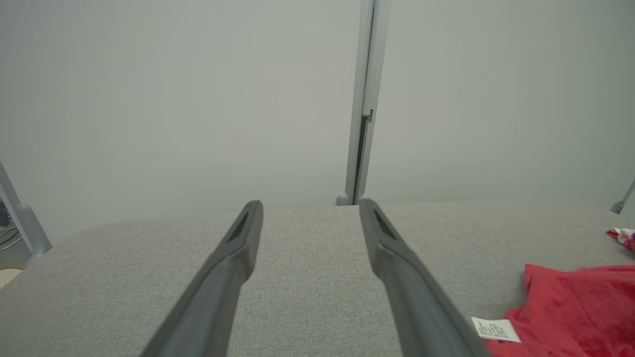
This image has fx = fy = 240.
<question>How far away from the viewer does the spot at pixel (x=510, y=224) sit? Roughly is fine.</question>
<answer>~40 cm</answer>
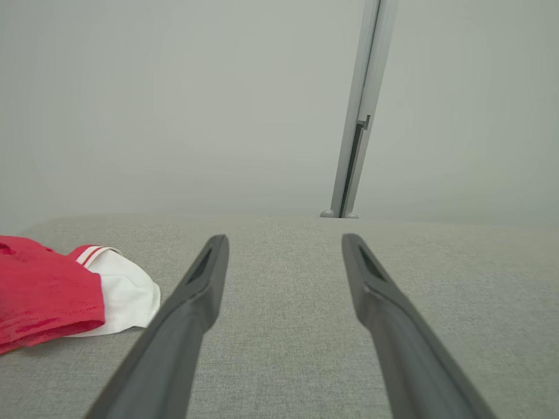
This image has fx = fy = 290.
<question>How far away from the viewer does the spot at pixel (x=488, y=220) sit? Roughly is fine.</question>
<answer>~81 cm</answer>
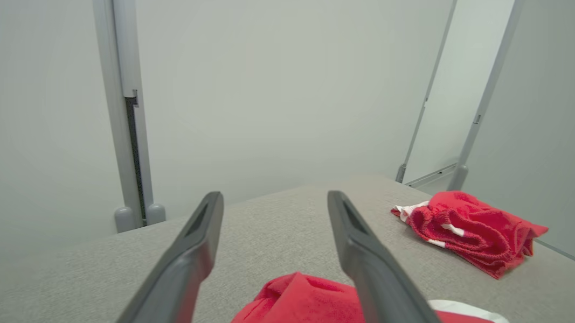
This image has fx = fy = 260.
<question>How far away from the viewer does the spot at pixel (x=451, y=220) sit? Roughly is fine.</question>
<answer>~35 cm</answer>
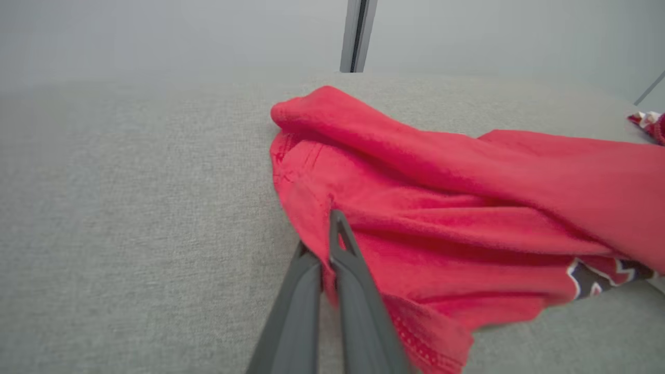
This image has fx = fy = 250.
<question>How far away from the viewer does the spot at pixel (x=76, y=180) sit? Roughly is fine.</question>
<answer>~18 cm</answer>
